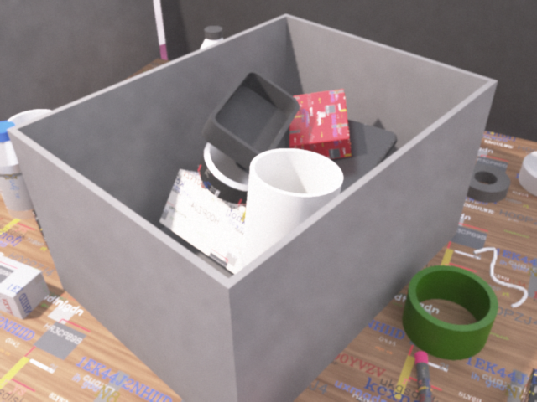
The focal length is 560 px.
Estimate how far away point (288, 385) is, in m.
0.516
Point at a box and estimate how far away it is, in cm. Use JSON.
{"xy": [321, 125], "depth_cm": 63.9}
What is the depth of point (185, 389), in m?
0.526
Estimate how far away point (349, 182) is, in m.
0.618
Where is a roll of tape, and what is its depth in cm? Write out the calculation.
Pixel: (459, 293)
Opposite edges: (433, 356), (463, 269)
Size in the image = √((463 − 433)² + (356 − 269)²) = 92 px
Physical size ≈ 10.2 cm
Depth = focal length × physical size / size in the image = 560 × 10.2 / 92 = 62.1 cm
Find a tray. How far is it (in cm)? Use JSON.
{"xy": [250, 118], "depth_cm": 61.7}
